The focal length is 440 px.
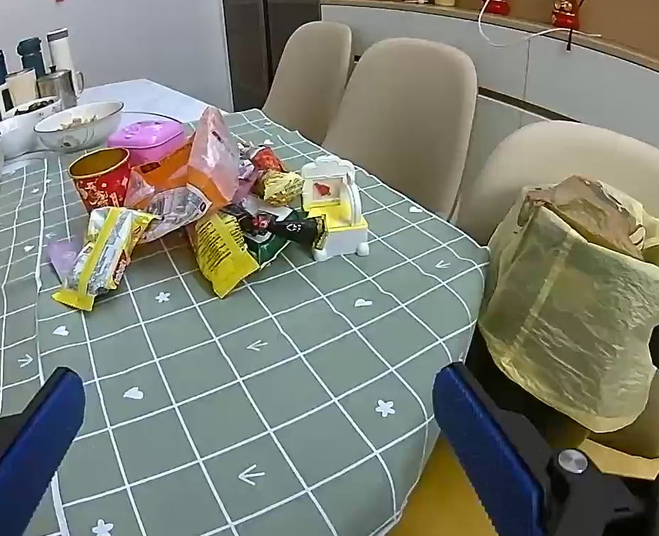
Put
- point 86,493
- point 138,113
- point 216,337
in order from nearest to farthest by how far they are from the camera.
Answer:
point 86,493 < point 216,337 < point 138,113

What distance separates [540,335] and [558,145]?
0.254 m

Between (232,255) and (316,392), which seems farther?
(232,255)

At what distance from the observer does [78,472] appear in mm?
225

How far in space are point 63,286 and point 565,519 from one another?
1.417ft

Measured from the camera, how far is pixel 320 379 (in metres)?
0.306

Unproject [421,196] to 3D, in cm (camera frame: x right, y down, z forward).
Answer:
(23.0, -17.2, 105.5)

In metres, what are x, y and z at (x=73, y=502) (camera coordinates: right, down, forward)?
(-0.151, 0.148, 0.208)

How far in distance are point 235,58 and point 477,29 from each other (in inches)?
57.43

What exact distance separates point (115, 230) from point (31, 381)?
0.161 meters

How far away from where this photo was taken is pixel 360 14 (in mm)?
1260

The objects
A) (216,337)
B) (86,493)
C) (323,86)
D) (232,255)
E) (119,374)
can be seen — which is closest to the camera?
(86,493)

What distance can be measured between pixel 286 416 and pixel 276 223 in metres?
0.176

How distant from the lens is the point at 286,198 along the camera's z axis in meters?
0.401

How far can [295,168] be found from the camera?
1.940ft

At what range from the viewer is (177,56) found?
1961 millimetres

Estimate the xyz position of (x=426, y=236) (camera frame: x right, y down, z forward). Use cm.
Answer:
(10.3, -3.2, 45.6)

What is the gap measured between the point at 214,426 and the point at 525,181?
42.3 centimetres

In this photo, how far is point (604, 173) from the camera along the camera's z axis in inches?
17.92

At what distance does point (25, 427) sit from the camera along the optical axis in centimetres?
7.2

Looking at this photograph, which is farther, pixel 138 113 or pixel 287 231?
pixel 138 113

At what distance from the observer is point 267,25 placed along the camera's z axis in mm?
1713

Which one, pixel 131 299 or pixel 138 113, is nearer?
pixel 131 299
